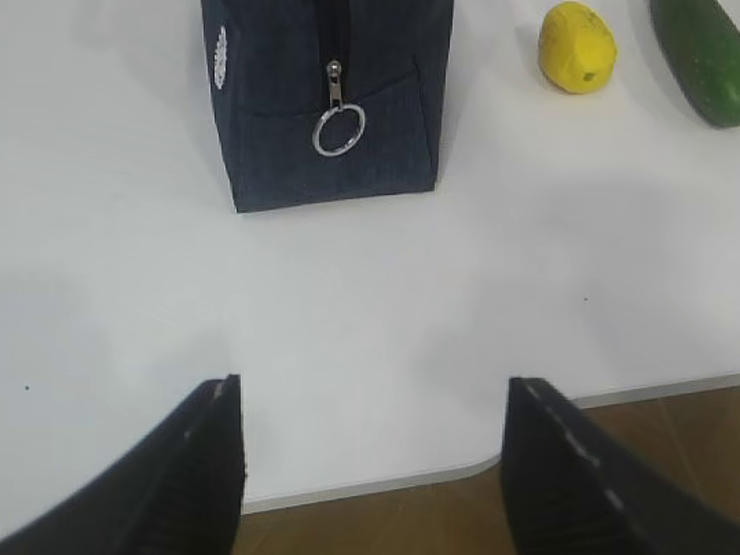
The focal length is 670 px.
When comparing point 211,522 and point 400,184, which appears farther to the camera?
point 400,184

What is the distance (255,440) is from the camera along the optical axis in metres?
0.359

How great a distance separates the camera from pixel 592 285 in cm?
40.4

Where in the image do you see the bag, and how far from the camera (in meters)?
[321, 80], 0.355 meters

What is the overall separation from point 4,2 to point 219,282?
0.338 metres

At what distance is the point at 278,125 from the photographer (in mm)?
379

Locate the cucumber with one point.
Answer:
(704, 39)

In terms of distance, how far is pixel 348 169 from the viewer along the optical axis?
16.30 inches

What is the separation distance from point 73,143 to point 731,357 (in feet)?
1.420

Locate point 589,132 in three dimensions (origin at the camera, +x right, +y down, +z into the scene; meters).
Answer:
(0.152, -0.101, 0.469)

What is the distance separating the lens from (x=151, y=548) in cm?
7.6

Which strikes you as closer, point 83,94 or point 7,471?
point 7,471

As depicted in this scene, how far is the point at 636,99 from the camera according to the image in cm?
48.6

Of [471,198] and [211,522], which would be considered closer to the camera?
[211,522]

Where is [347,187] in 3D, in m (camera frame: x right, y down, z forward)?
(-0.014, -0.057, 0.426)

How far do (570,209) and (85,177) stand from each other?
0.318m

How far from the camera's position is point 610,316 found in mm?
393

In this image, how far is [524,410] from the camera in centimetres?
10.6

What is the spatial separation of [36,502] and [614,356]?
0.311 m

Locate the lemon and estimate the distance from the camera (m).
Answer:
[577, 47], 0.462 m
